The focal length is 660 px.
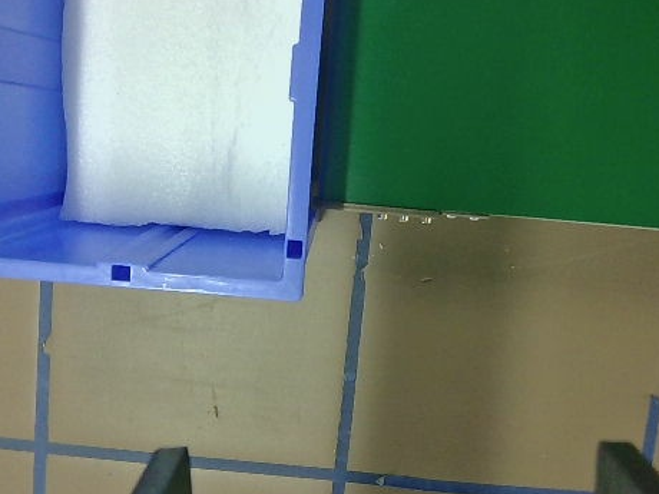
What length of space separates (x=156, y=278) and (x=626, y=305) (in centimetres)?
35.2

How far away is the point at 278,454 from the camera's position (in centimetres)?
53.7

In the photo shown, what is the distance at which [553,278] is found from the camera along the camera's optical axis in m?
0.51

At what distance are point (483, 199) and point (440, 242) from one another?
8.7 centimetres

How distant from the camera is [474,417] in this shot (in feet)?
1.73

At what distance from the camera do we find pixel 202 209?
1.533 feet

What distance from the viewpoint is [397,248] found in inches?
19.87

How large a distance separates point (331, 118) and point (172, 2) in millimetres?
139

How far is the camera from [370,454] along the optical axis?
1.753 feet

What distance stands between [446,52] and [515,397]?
0.901 ft

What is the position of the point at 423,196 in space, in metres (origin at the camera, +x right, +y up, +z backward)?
(0.060, 0.032, -0.423)

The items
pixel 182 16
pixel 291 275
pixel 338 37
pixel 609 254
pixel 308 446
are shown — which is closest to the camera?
pixel 291 275

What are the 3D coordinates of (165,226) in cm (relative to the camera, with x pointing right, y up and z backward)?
(-11.6, 1.4, -47.1)

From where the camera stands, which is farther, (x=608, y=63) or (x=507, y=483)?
(x=507, y=483)

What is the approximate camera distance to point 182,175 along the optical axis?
1.519ft

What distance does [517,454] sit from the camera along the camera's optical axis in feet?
1.74

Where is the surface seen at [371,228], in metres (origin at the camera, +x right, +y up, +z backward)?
(0.032, 0.014, -0.503)

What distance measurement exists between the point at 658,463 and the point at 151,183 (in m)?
0.45

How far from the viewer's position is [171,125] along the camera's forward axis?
0.46 m

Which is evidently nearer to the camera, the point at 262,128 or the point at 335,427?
the point at 262,128

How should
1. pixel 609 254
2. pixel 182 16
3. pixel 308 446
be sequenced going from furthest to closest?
pixel 308 446
pixel 609 254
pixel 182 16

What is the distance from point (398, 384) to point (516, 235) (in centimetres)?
14.7

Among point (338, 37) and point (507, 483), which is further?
point (507, 483)
